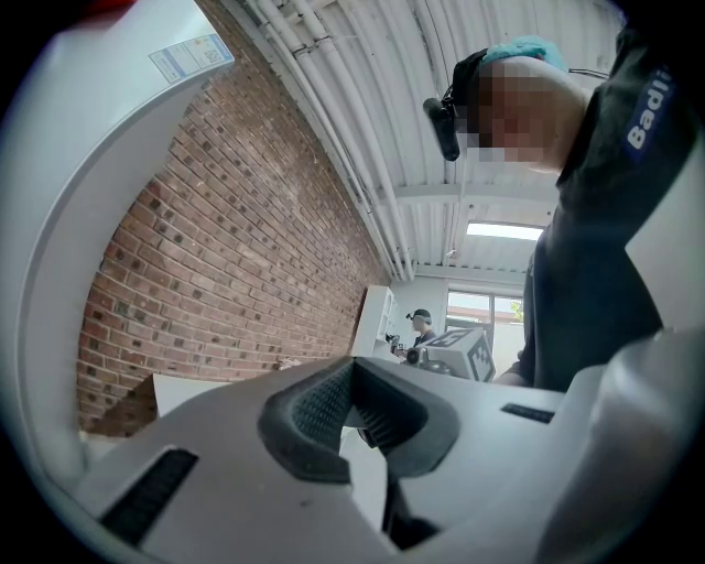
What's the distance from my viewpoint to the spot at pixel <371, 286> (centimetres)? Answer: about 219.9 centimetres
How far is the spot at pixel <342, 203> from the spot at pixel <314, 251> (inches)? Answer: about 24.9 inches
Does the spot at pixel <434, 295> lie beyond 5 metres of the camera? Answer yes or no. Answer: no
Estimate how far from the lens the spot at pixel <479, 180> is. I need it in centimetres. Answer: about 133.6 centimetres
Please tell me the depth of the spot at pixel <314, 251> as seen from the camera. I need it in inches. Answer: about 49.2 inches
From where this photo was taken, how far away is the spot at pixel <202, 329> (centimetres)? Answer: about 57.2 centimetres
